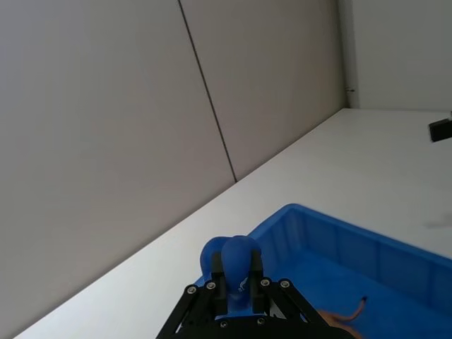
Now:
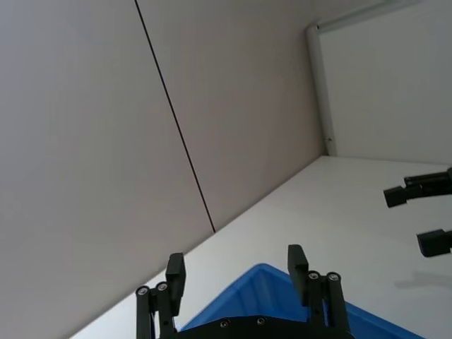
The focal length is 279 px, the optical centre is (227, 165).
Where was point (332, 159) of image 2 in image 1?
[354, 111]
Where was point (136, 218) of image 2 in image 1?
[161, 165]
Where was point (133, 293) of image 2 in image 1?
[160, 236]
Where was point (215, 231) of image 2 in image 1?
[236, 180]
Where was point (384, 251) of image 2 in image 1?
[412, 196]
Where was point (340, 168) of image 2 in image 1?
[362, 120]
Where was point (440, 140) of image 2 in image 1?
out of view
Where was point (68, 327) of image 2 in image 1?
[102, 265]
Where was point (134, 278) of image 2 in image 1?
[160, 223]
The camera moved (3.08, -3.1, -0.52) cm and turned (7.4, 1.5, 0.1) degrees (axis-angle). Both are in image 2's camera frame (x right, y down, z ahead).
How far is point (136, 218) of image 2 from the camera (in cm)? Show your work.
In image 1: (161, 165)
Lens distortion: small
With the camera's turn undone = (161, 165) rotated by (-7.4, -1.5, -0.1) degrees = (153, 201)
Shift in x = 153 − 136 = 17 px
Pixels from centre = 153 − 227 = -74 px
Depth = (focal length × move right − pixels from centre × move ahead) / shift = (279 × 3.08 − (-74) × (-0.52)) / 17 = (859.32 − 38.48) / 17 = 820.84 / 17 = 48.3 cm
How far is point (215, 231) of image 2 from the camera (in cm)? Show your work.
In image 1: (236, 180)
Lens distortion: small
With the camera's turn undone = (236, 180) rotated by (-7.4, -1.5, -0.1) degrees = (229, 217)
Shift in x = 229 − 215 = 14 px
Pixels from centre = 229 − 227 = 2 px
Depth = (focal length × move right − pixels from centre × move ahead) / shift = (279 × 3.08 − 2 × (-0.52)) / 14 = (859.32 − (-1.04)) / 14 = 860.36 / 14 = 61.5 cm
